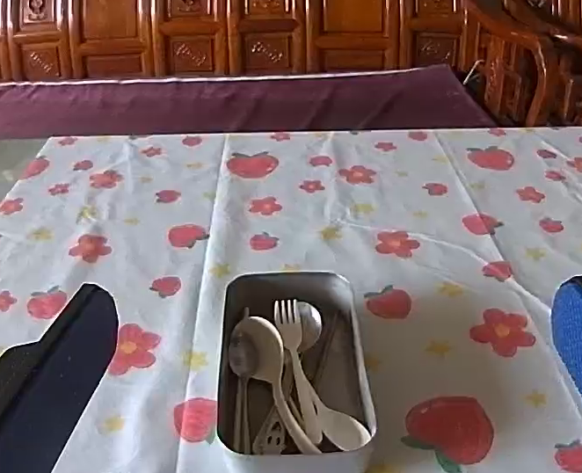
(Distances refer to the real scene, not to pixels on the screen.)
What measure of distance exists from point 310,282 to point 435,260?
177 millimetres

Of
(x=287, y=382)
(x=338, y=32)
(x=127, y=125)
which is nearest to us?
(x=287, y=382)

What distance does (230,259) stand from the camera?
646 millimetres

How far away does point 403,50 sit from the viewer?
1.449m

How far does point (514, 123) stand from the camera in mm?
1126

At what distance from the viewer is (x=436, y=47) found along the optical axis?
4.741ft

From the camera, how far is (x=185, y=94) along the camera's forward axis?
1339 mm

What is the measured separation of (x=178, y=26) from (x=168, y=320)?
111.4 centimetres

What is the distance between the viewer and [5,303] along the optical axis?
1.882 ft

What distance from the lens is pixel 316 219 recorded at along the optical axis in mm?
710

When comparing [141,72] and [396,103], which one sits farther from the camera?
[141,72]

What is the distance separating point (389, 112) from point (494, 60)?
298mm

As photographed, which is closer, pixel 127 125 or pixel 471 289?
pixel 471 289

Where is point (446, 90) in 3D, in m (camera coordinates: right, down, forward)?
(0.403, -0.374, 1.326)

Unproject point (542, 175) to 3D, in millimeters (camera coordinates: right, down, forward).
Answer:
(396, -86, 784)

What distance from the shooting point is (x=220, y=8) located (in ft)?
4.617

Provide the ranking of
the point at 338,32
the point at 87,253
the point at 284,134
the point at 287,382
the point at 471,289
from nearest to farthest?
1. the point at 287,382
2. the point at 471,289
3. the point at 87,253
4. the point at 284,134
5. the point at 338,32

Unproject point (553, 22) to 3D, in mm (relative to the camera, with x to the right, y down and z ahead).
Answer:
(787, -619, 1387)

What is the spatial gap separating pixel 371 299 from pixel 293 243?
13.3cm

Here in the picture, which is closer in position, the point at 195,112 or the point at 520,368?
the point at 520,368

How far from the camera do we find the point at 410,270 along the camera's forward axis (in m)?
0.624

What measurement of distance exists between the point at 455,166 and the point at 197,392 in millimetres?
535

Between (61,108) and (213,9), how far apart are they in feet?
1.656
